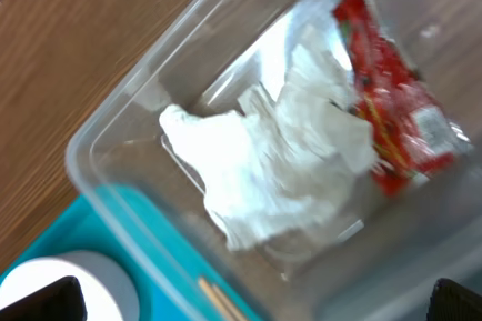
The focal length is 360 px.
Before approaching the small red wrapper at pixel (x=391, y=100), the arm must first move 8.9 cm to the right and 1.1 cm up.
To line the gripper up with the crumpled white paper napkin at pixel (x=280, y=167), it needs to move 1.7 cm to the right.
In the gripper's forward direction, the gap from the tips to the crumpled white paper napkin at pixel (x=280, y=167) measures 15.7 cm.
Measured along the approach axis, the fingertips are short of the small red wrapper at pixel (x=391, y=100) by 16.2 cm.
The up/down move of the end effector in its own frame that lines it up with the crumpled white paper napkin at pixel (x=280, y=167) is 3.5 cm down.
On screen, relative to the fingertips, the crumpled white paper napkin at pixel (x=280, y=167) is higher.
